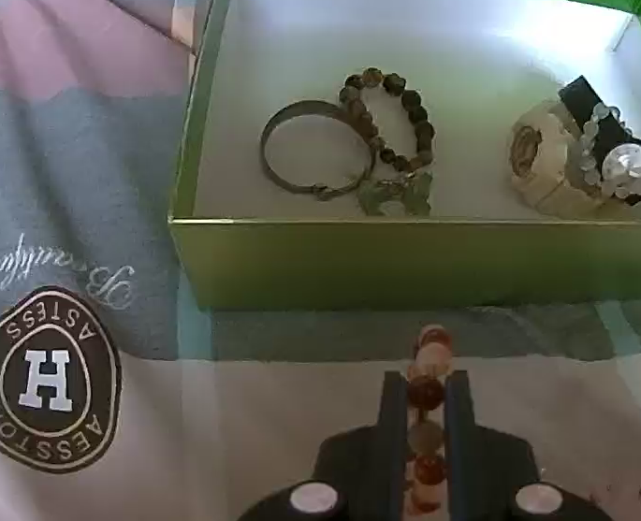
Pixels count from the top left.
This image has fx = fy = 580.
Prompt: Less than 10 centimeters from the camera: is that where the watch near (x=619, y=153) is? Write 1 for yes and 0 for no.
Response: 0

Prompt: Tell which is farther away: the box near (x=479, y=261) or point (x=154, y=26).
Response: point (x=154, y=26)

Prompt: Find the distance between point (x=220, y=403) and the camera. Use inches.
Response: 9.1 inches

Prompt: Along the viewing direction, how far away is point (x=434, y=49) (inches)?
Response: 13.5 inches

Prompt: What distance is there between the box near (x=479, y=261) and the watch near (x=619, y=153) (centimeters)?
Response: 10.9 centimeters

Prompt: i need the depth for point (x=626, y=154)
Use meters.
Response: 0.255 meters

